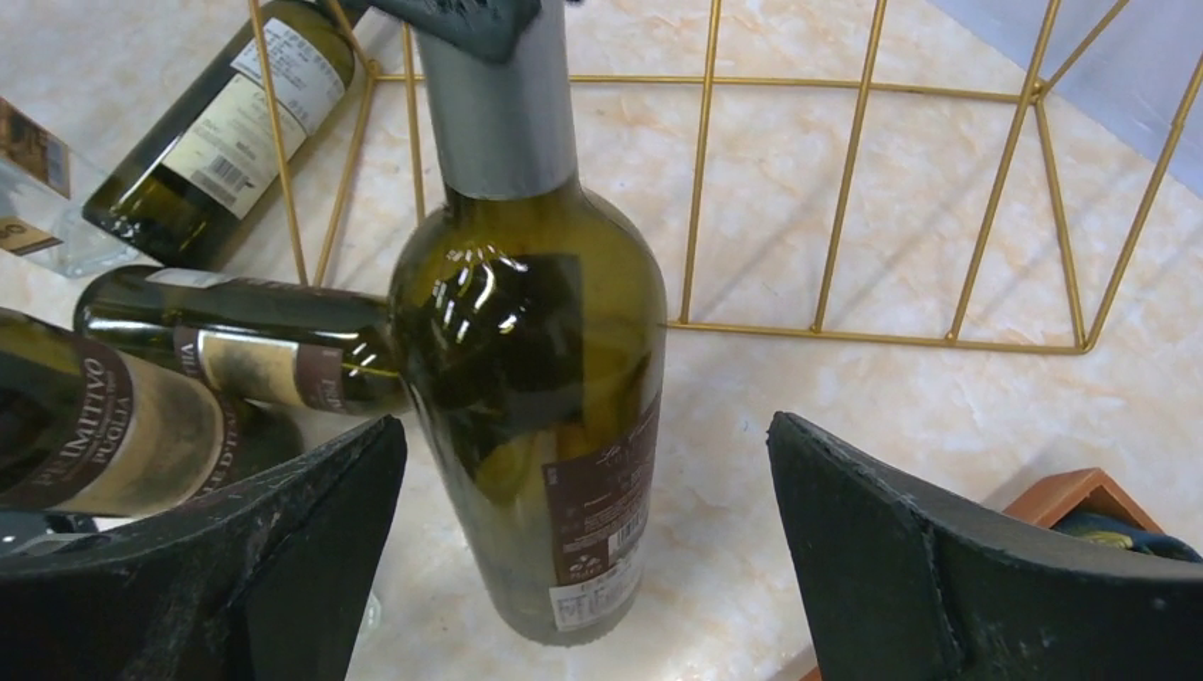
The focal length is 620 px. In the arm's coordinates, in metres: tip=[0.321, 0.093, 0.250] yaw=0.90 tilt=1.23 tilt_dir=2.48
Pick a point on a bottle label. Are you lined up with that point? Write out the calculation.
Bottle label: at (599, 483)
Where the gripper would land if lowered vertically: (587, 436)
Gap right in the picture ≈ 0.003 m
Gap up in the picture ≈ -0.008 m
Picture right, in the arm's axes = (cos(yaw), sin(yaw)) = (cos(0.90), sin(0.90)) = (0.622, 0.783)
Picture up, in the arm's axes = (-sin(yaw), cos(yaw)) = (-0.783, 0.622)
Move = gap right × picture right + gap up × picture up = 0.003 × (0.622, 0.783) + (-0.008) × (-0.783, 0.622) = (0.008, -0.003) m
Target = tip + move = (0.321, 0.093) + (0.008, -0.003) = (0.329, 0.090) m
Distance to move = √(0.008² + (-0.003)²) = 0.009 m
Lined up (within 0.02 m)? 0.009 < 0.02, so yes
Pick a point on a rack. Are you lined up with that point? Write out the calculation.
Rack: at (1084, 339)
Where the gripper would land if lowered vertically: (587, 436)
Gap right in the picture ≈ 0.310 m
Gap up in the picture ≈ 0.107 m
Picture right, in the arm's axes = (cos(yaw), sin(yaw)) = (cos(0.90), sin(0.90)) = (0.622, 0.783)
Picture up, in the arm's axes = (-sin(yaw), cos(yaw)) = (-0.783, 0.622)
Move = gap right × picture right + gap up × picture up = 0.310 × (0.622, 0.783) + 0.107 × (-0.783, 0.622) = (0.109, 0.309) m
Target = tip + move = (0.321, 0.093) + (0.109, 0.309) = (0.430, 0.402) m
Distance to move = √(0.109² + 0.309²) = 0.328 m
Lined up (within 0.02 m)? 0.328 ≥ 0.02, so no
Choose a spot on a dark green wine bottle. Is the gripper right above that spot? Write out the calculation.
Dark green wine bottle: at (285, 344)
Where the gripper would land if lowered vertically: (587, 436)
Gap right in the picture ≈ -0.174 m
Gap up in the picture ≈ 0.086 m
Picture right, in the arm's axes = (cos(yaw), sin(yaw)) = (cos(0.90), sin(0.90)) = (0.622, 0.783)
Picture up, in the arm's axes = (-sin(yaw), cos(yaw)) = (-0.783, 0.622)
Move = gap right × picture right + gap up × picture up = -0.174 × (0.622, 0.783) + 0.086 × (-0.783, 0.622) = (-0.176, -0.083) m
Target = tip + move = (0.321, 0.093) + (-0.176, -0.083) = (0.145, 0.010) m
Distance to move = √((-0.176)² + (-0.083)²) = 0.195 m
Lined up (within 0.02 m)? 0.195 ≥ 0.02, so no
